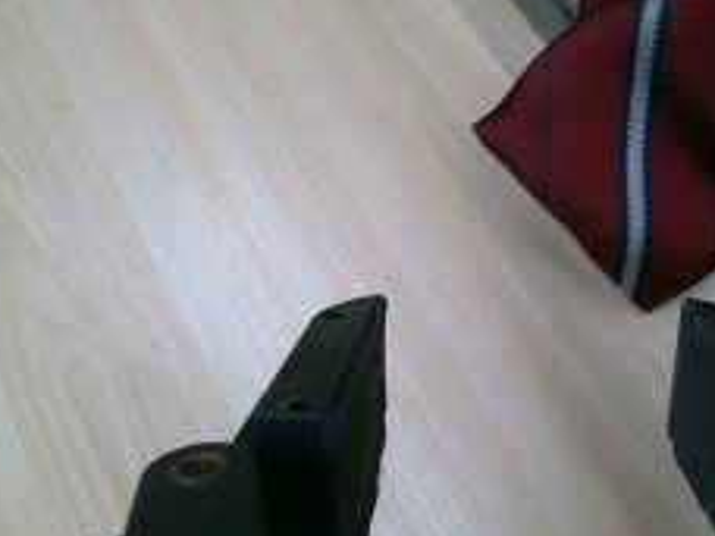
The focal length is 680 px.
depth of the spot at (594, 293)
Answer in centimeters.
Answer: 16.2
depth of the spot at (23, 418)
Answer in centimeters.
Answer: 20.7
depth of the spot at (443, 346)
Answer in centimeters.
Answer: 17.2
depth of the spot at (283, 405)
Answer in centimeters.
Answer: 7.4
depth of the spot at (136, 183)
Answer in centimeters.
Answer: 21.0
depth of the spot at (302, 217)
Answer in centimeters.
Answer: 19.1
